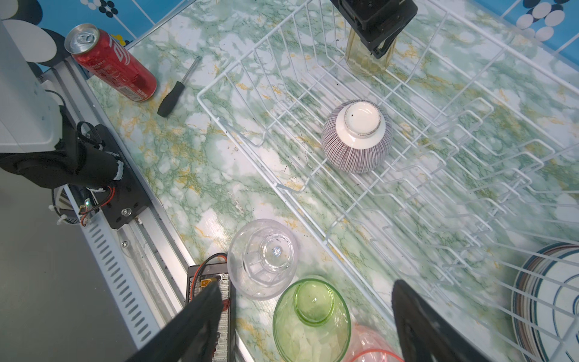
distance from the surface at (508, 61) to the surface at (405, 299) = 20 inches.
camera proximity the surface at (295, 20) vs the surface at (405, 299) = The surface at (405, 299).
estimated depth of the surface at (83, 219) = 13 inches.
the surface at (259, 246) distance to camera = 13 inches.
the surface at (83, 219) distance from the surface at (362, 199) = 18 inches.
